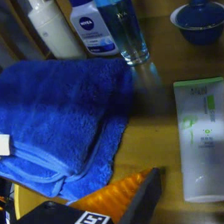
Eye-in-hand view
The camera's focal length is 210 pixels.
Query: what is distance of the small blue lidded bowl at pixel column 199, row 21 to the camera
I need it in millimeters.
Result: 196 millimeters
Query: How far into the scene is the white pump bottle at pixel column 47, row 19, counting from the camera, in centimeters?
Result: 25.3 centimeters
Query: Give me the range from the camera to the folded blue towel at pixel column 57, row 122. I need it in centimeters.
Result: 18.3 centimeters
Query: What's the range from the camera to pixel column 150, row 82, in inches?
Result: 9.7 inches
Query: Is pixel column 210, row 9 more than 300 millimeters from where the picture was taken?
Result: no
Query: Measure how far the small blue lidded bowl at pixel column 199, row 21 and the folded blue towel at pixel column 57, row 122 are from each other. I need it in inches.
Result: 7.7 inches
